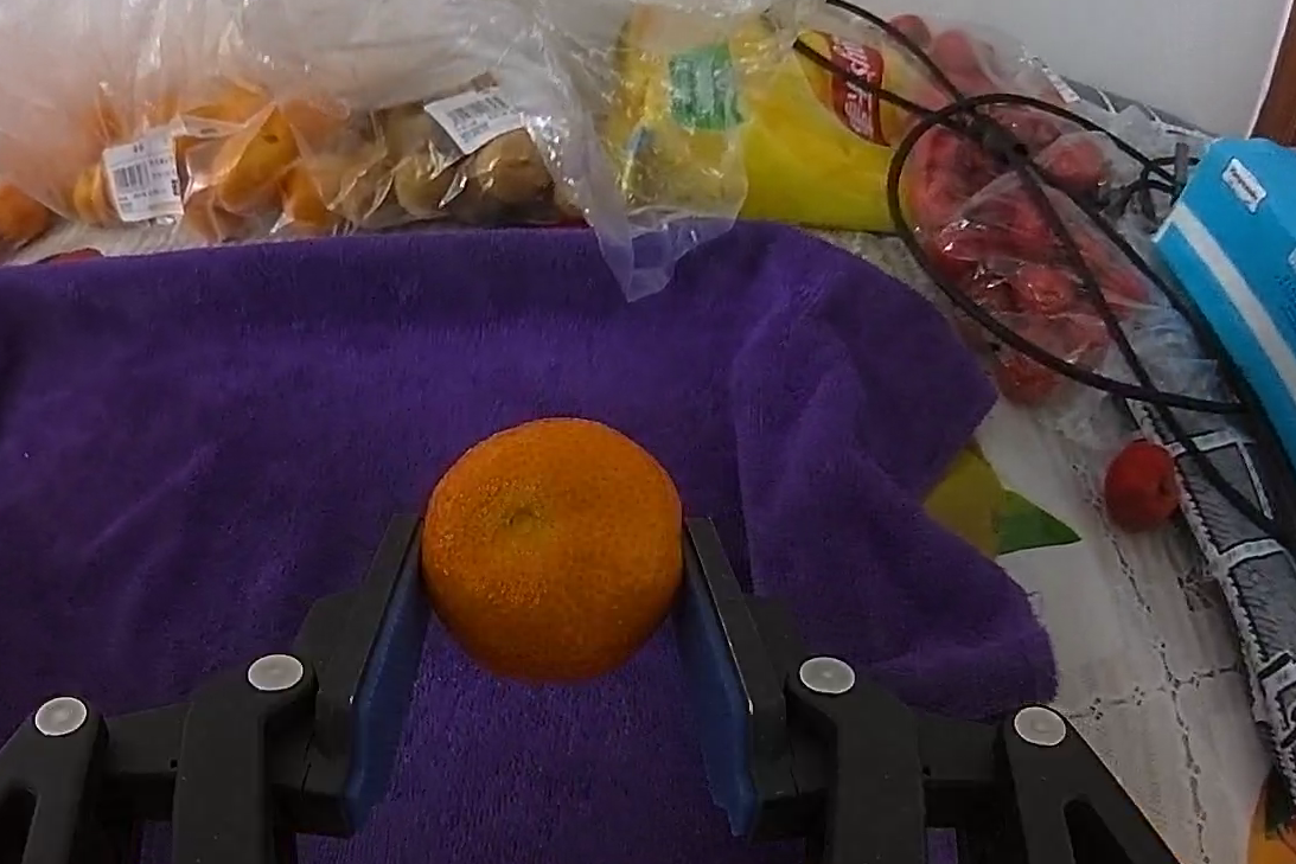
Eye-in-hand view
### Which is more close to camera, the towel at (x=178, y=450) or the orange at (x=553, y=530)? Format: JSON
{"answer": "orange"}

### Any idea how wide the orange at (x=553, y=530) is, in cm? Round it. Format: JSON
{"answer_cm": 4}

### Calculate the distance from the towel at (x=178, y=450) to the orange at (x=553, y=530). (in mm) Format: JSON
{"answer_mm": 166}

